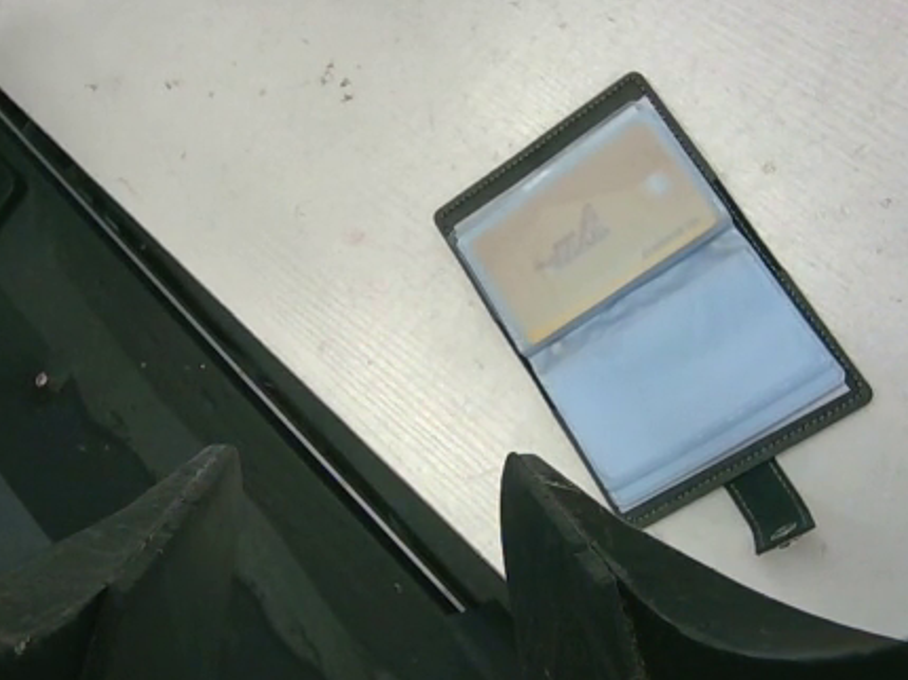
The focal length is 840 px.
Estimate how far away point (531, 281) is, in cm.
34.4
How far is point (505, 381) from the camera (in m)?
0.35
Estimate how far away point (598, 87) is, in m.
0.35
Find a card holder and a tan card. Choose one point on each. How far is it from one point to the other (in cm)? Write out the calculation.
Card holder: at (655, 313), depth ≈ 32.7 cm
Tan card: at (590, 243), depth ≈ 33.6 cm
Offset across the image ≈ 3.7 cm
Depth offset = 33.6 - 32.7 = 0.9 cm
Total distance = √(offset across the image² + depth offset²) = √(3.7² + 0.9²) = 3.8 cm
